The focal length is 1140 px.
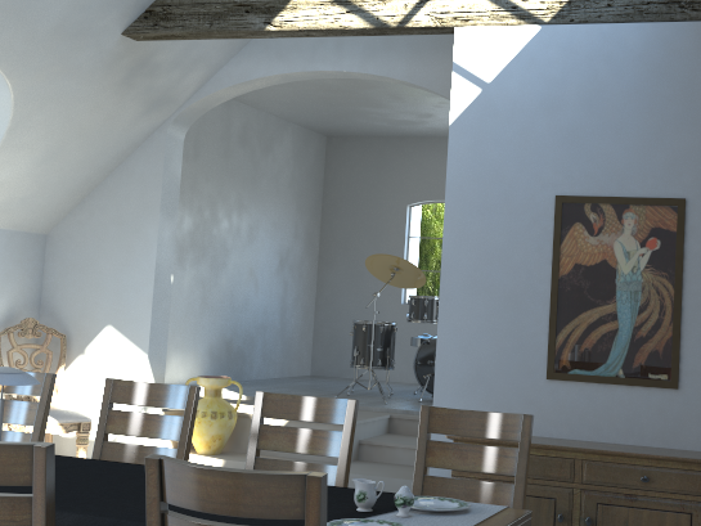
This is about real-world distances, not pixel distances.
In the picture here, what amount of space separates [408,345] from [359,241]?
4.61ft

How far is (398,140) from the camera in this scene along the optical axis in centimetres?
1378

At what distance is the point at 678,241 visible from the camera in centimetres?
617

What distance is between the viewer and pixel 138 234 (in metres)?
9.03

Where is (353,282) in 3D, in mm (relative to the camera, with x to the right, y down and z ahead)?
(37, 230, 13904)

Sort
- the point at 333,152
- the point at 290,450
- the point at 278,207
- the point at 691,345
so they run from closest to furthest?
the point at 290,450
the point at 691,345
the point at 278,207
the point at 333,152

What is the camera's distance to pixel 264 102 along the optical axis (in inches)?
472

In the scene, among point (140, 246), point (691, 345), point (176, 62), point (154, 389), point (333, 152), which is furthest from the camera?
point (333, 152)

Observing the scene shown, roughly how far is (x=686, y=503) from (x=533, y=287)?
1463 mm

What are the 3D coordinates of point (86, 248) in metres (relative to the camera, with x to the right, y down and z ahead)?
(-2.07, -0.12, 9.21)

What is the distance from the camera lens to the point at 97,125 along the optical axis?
8463 millimetres

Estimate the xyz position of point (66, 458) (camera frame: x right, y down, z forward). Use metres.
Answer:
(-1.08, 0.75, 4.53)

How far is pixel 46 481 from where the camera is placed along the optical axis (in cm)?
294

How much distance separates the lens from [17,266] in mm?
9061

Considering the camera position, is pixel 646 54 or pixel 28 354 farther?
pixel 28 354

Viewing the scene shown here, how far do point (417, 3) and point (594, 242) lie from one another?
72.5 inches

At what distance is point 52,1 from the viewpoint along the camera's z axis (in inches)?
276

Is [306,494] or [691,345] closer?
[306,494]

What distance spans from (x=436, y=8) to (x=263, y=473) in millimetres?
4682

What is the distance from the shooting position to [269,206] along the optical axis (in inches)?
506

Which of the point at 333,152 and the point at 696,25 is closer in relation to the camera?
the point at 696,25

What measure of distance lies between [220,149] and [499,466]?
7808 mm

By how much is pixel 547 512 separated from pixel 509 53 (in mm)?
2619
